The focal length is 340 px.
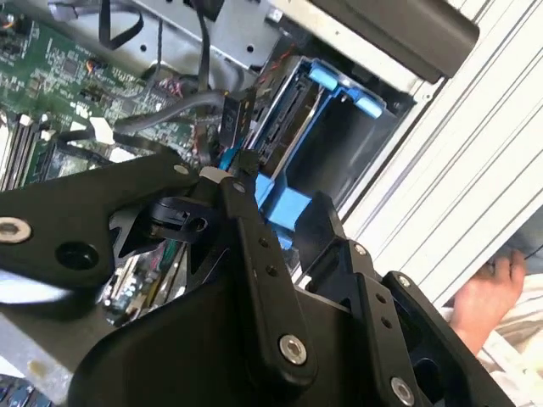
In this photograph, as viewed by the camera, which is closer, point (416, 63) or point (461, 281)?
point (416, 63)

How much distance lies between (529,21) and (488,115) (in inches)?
3.59

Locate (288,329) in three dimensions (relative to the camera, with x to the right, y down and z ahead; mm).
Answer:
(4, 26, 68)

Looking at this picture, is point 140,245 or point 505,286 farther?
point 505,286

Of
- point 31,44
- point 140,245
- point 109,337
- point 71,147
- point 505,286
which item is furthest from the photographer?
point 505,286

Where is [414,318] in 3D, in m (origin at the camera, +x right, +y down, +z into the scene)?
(0.044, 0.036, 0.103)

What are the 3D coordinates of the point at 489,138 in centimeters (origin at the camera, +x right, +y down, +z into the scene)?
(24.6, -7.2, 37.2)

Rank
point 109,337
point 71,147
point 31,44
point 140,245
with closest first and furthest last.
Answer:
point 109,337 < point 140,245 < point 71,147 < point 31,44

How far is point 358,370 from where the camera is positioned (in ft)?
0.247

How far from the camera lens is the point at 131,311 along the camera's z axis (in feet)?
1.316

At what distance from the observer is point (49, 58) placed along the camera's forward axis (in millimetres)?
302

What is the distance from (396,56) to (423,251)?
32.3 cm

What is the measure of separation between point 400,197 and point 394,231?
0.152 feet

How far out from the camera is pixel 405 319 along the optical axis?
105 millimetres

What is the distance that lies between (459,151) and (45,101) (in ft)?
1.427

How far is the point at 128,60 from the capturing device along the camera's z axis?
0.315 m

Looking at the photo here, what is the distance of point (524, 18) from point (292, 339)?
16.13 inches

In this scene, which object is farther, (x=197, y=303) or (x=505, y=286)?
(x=505, y=286)

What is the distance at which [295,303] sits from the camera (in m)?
0.076

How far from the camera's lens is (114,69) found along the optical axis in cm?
30.8

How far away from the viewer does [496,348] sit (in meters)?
0.577

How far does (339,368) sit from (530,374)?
66.1 cm

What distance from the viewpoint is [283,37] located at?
0.704 ft
